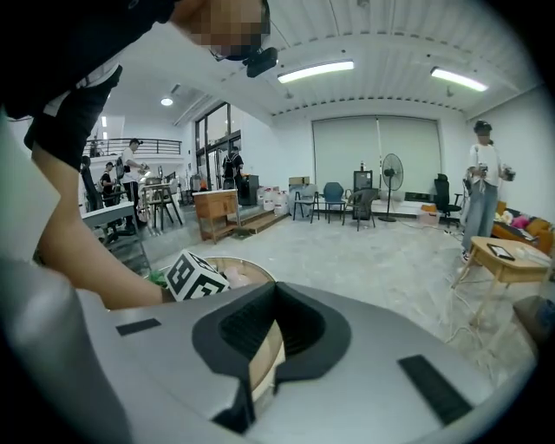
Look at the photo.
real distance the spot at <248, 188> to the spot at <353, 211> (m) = 2.6
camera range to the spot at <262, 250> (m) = 1.6
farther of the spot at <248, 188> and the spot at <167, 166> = spot at <167, 166>
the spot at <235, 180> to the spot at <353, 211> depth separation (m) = 0.5
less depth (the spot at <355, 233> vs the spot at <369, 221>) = spot at <355, 233>
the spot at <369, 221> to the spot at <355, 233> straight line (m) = 0.9
